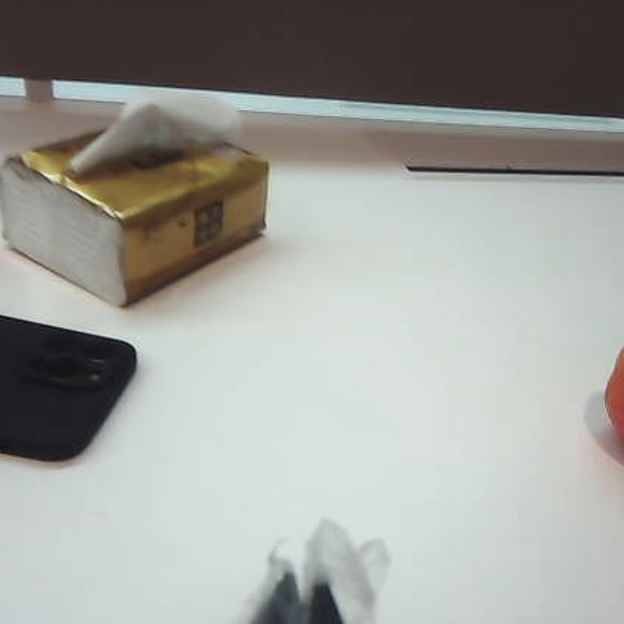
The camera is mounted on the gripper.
Would the test x < width / 2 evaluate to true for the gold tissue box at pixel x=121, y=228?
A: no B: yes

B

Which side edge of the image, right or left, would the gold tissue box at pixel x=121, y=228 reach first if pushed sideways along the shortest route out?
A: right B: left

B

